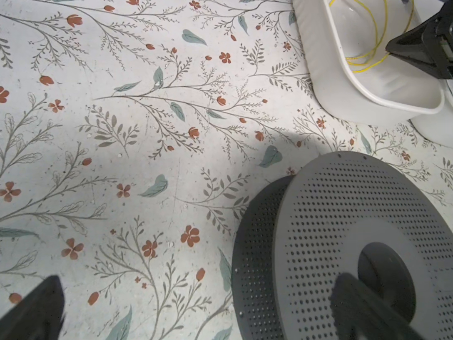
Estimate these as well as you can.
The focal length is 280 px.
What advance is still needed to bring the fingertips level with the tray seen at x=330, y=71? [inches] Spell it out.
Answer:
ten inches
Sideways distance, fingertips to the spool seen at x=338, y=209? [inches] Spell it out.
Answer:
right by four inches
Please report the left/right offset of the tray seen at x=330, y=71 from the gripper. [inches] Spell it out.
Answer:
right by six inches
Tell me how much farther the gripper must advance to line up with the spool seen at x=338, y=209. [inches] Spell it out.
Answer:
four inches
